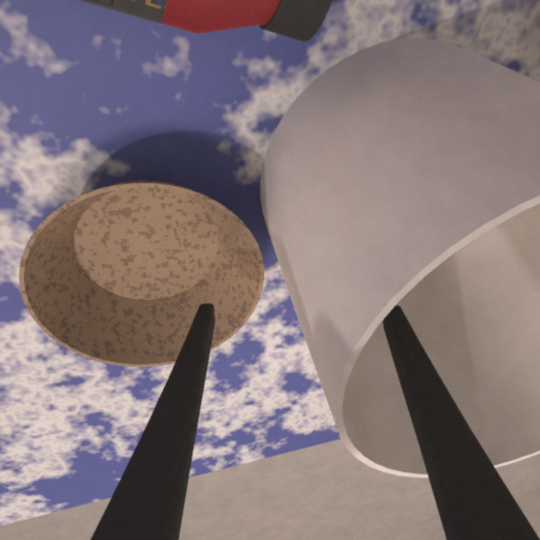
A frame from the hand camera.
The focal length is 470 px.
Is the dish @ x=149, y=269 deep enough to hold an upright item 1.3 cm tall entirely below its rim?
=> yes
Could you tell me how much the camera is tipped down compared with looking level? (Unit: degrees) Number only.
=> 50
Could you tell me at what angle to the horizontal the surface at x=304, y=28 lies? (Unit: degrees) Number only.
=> 44
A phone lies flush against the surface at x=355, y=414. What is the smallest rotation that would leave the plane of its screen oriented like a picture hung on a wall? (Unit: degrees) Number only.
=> 0
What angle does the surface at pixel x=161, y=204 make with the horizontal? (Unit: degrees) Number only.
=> 0
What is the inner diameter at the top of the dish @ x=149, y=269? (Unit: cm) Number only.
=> 8.5
